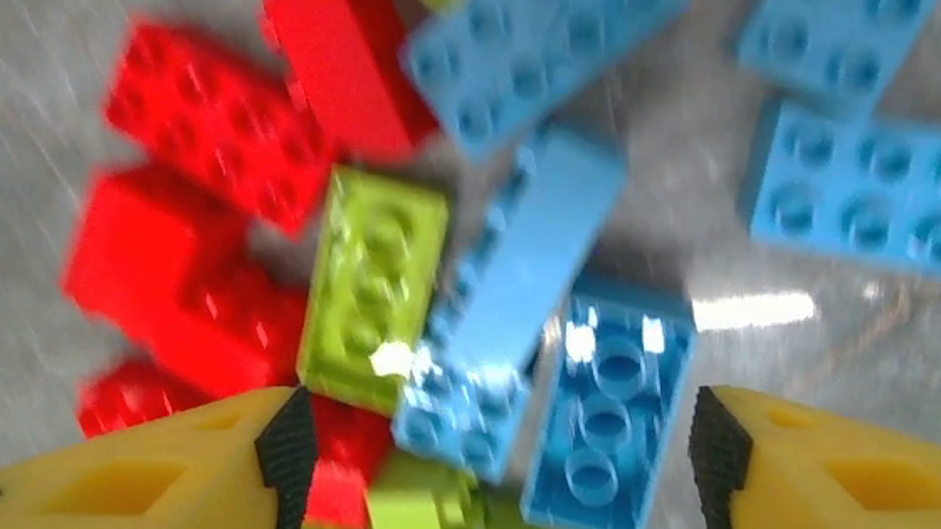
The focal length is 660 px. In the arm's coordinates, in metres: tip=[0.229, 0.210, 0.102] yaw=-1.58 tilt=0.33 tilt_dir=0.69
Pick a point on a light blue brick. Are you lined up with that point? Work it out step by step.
Light blue brick: pixel (610, 430)
Spot straight below the gripper: (556, 272)
Offset right in the image ~ 0.013 m
Offset up in the image ~ -0.045 m
Image right, in the arm's axes = (cos(yaw), sin(yaw)) = (cos(-1.58), sin(-1.58)) = (-0.009, -1.000)
Image up, in the arm's axes = (-sin(yaw), cos(yaw)) = (1.000, -0.009)
Move = offset right * image right + offset up * image up = 0.013 * (-0.009, -1.000) + (-0.045) * (1.000, -0.009) = (-0.045, -0.013) m
New position = tip + move = (0.229, 0.210) + (-0.045, -0.013) = (0.184, 0.197) m
Distance to move = sqrt((-0.045)**2 + (-0.013)**2) = 0.047 m
Lined up (within 0.02 m)? 0.047 >= 0.02, so no
